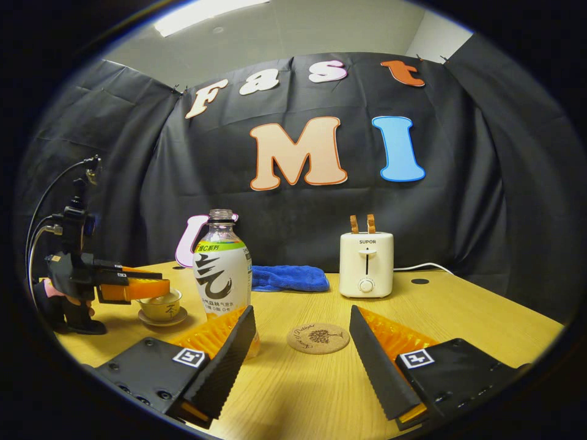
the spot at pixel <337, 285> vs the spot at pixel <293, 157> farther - the spot at pixel <293, 157>
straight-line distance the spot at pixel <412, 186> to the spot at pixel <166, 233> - 1202 mm
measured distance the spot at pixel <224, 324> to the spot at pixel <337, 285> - 481 mm
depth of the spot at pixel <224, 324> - 105 mm
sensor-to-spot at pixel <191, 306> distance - 349 mm
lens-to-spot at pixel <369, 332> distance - 90 mm
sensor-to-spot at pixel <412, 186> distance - 592 mm
